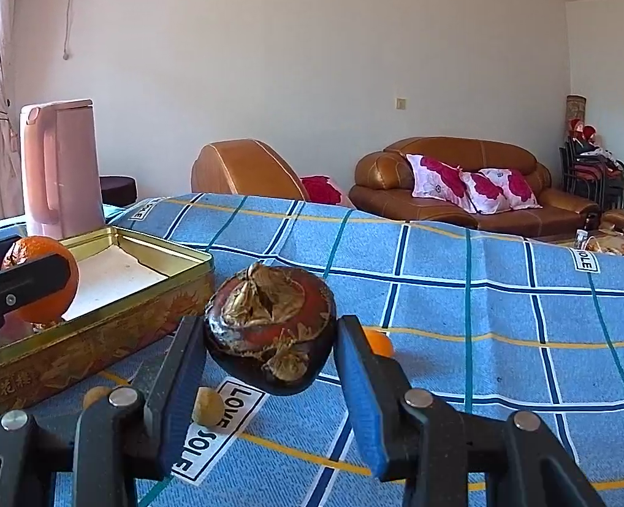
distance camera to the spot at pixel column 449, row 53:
2.817 metres
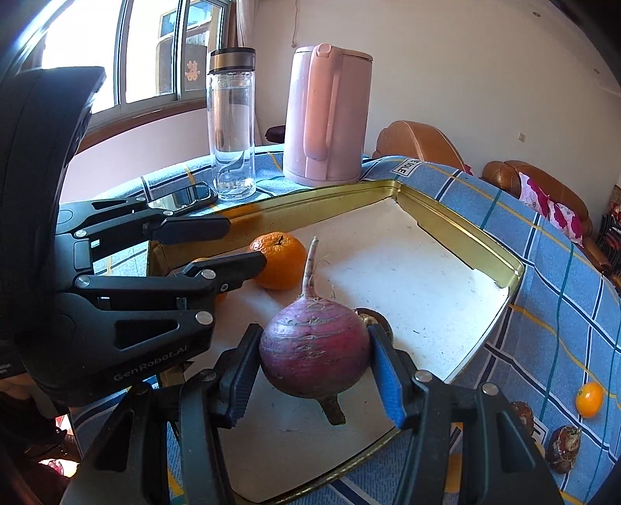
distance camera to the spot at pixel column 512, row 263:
0.172 metres
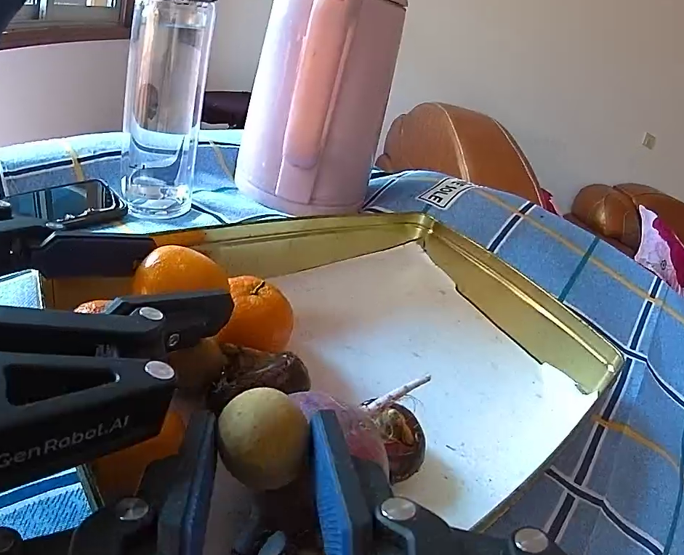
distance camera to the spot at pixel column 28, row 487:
0.124 metres
